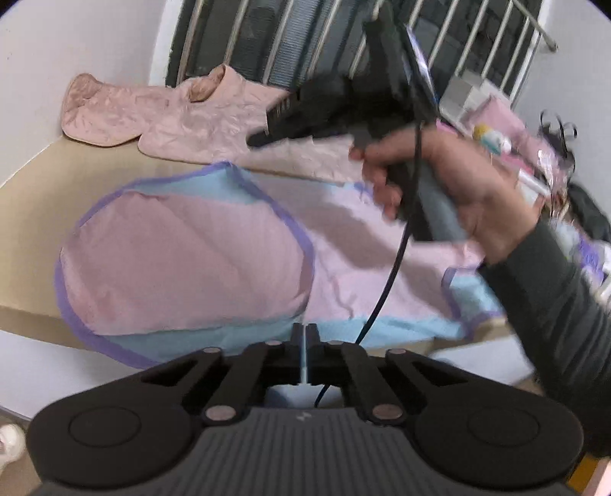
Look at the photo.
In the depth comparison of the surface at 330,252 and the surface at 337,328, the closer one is the surface at 337,328.
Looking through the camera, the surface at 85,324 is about 14.4cm away.
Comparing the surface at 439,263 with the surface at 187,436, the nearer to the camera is the surface at 187,436.
